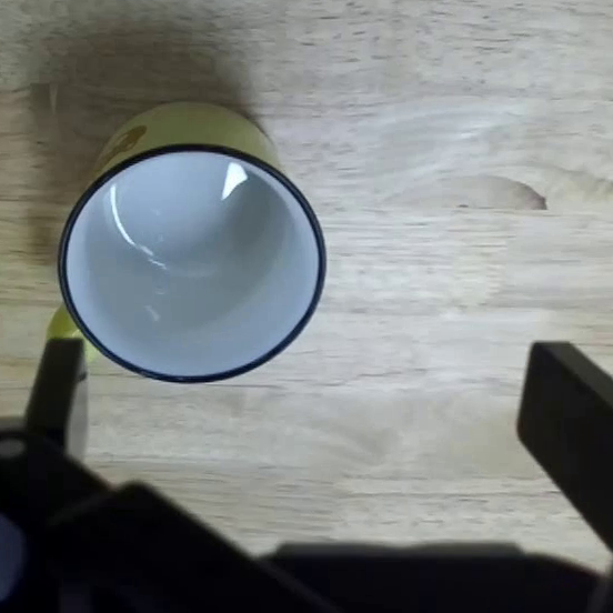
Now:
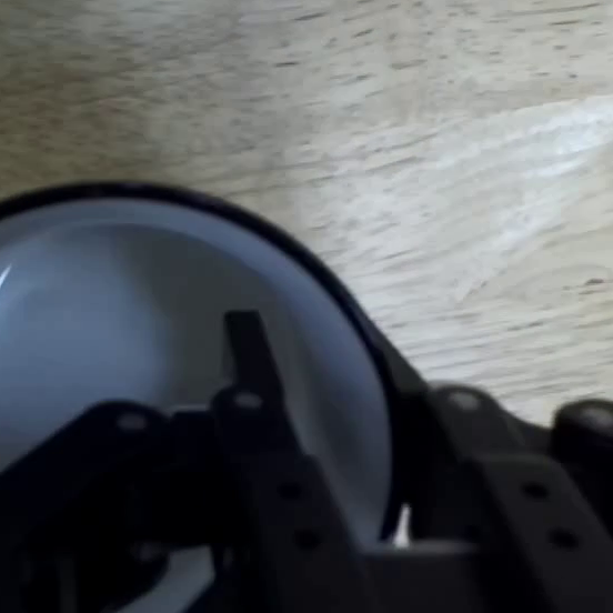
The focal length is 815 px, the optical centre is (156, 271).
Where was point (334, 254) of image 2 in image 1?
[311, 162]
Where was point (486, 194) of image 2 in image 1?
[411, 143]
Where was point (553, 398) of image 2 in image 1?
[421, 267]
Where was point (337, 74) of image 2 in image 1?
[337, 56]
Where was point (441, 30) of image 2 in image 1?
[408, 40]
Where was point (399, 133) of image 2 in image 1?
[366, 98]
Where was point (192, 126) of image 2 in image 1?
[243, 71]
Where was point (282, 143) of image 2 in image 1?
[295, 91]
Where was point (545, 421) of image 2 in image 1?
on the gripper
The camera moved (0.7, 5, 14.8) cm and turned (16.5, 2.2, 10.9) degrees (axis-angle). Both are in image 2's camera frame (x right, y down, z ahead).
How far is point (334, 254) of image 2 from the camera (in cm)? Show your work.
Match in image 1: (311, 162)
Lens distortion: small
Without the rotation = (311, 162) rotated by (-16.5, -2.2, -10.9) degrees = (278, 373)
Parallax in y = 373 - 254 = 119 px
Pixels from centre = 373 - 271 = 102 px
Depth = (focal length × move down - pixels from centre × move ahead) / parallax = (815 × 5 - 102 × 14.8) / 119 = (4075 - 1509.6) / 119 = 2565.4 / 119 = 21.6 cm
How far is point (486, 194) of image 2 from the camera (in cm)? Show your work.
Match in image 1: (411, 143)
Lens distortion: small
Without the rotation = (411, 143) rotated by (-16.5, -2.2, -10.9) degrees = (368, 336)
Parallax in y = 336 - 194 = 142 px
Pixels from centre = 336 - 271 = 65 px
Depth = (focal length × move down - pixels from centre × move ahead) / parallax = (815 × 5 - 65 × 14.8) / 142 = (4075 - 962) / 142 = 3113 / 142 = 21.9 cm
